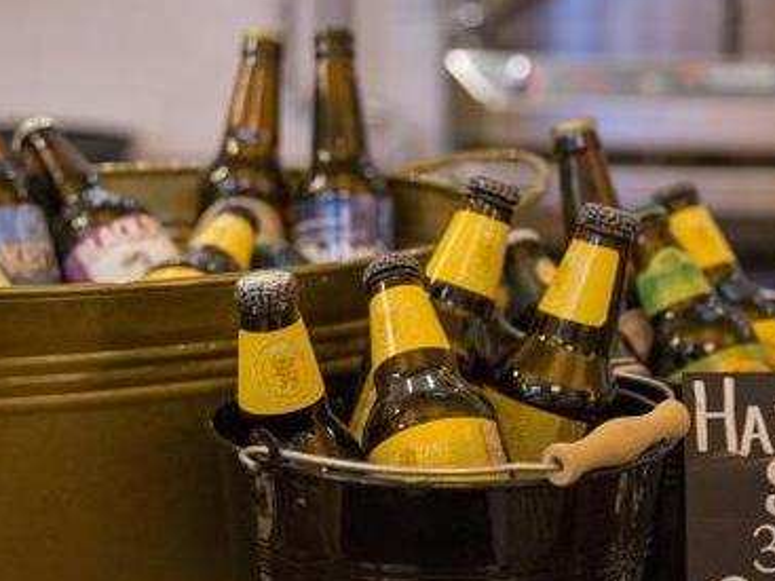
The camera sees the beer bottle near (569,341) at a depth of 121 centimeters.
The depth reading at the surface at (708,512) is 116 centimeters.
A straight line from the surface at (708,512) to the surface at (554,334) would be 12 centimeters long.
